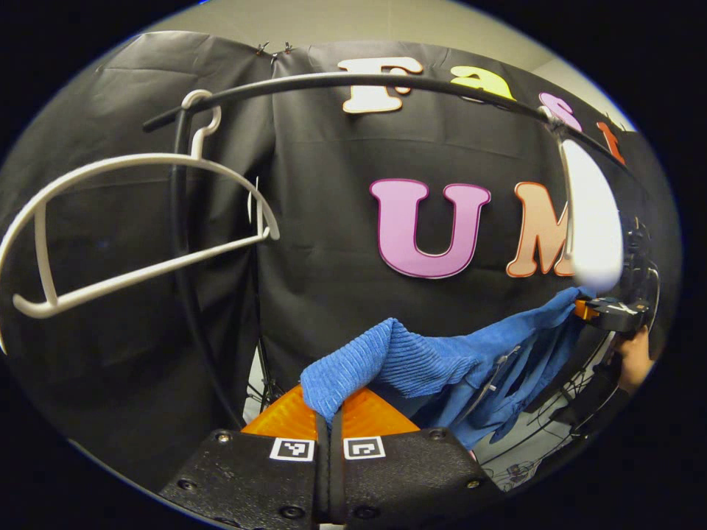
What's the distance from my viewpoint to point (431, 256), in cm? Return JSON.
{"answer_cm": 59.5}
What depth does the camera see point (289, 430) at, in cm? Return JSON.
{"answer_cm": 7.0}
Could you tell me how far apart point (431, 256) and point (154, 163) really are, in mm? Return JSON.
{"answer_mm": 601}
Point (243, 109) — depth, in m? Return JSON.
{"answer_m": 0.510}
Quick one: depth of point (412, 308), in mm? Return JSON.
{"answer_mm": 624}
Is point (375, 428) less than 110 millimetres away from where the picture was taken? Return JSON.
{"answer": true}
